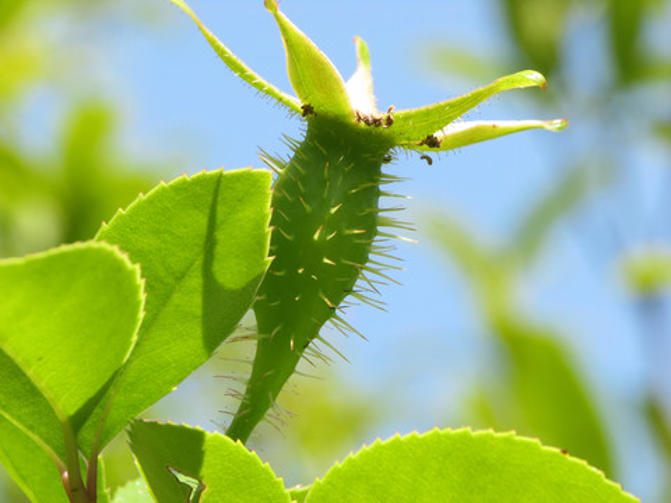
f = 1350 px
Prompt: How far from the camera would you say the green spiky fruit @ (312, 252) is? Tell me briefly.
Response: Looks like 10.2 centimeters.

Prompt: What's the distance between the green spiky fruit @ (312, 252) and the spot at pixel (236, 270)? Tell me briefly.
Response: About 1.0 centimeters apart.

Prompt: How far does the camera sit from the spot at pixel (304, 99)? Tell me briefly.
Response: Maybe 10.7 centimeters.

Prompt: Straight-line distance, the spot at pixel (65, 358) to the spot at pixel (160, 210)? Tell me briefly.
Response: Approximately 1.3 centimeters.

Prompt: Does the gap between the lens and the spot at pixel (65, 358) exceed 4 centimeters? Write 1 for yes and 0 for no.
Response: 1

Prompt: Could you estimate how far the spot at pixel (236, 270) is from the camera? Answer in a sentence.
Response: That's 9.4 centimeters.

